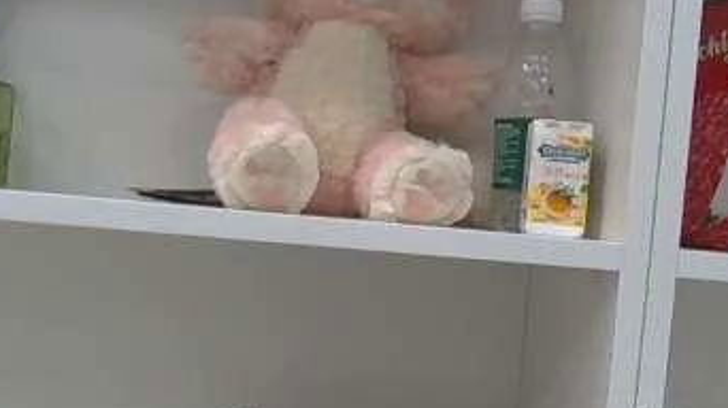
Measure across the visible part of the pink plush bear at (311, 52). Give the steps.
Physical size ≈ 21.9 cm
Opposite edges: (190, 42), (478, 67)
Size in pixels = sqrt((478 - 190)^2 + (67 - 42)^2) = 289 px
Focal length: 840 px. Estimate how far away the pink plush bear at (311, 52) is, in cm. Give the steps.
Distance from the camera = focal length * physical size / size in pixels = 840 * 21.9 / 289 = 63.7 cm
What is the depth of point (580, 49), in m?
0.659
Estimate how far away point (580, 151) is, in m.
0.563
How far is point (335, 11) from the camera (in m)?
0.638
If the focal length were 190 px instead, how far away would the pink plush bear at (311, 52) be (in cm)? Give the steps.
Distance from the camera = focal length * physical size / size in pixels = 190 * 21.9 / 289 = 14.4 cm
